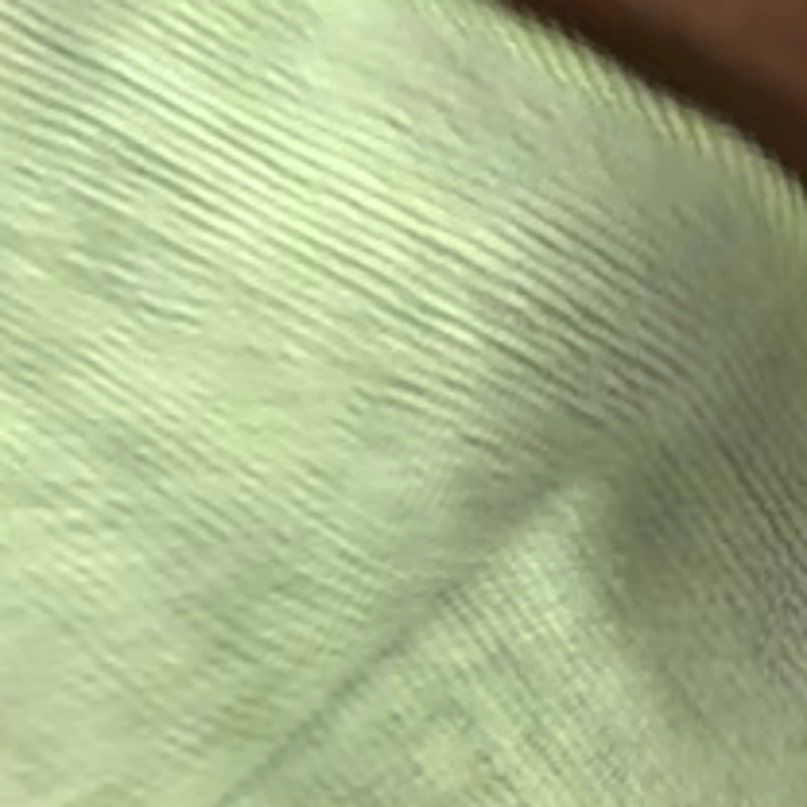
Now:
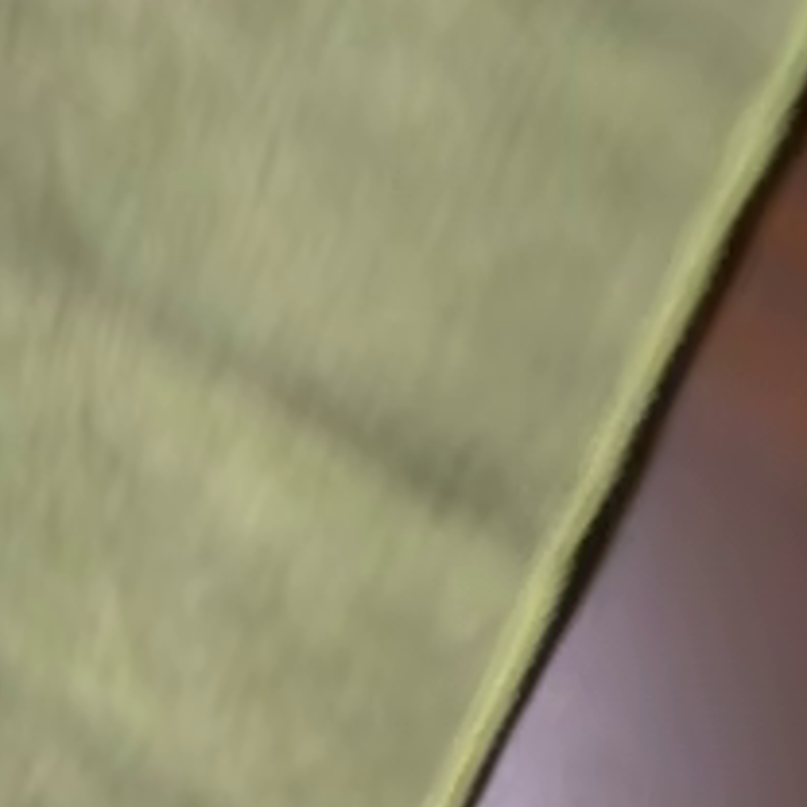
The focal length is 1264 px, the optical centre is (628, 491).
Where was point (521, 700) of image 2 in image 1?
out of view
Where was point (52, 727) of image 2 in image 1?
out of view
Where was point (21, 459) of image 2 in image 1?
out of view
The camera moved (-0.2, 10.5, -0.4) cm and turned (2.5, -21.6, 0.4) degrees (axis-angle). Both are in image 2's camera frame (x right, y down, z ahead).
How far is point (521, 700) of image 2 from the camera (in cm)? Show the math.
In image 1: out of view, so can't triangulate
Depth by eye ≈ 18.5 cm
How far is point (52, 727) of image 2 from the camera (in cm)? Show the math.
In image 1: out of view, so can't triangulate
Depth by eye ≈ 21.3 cm
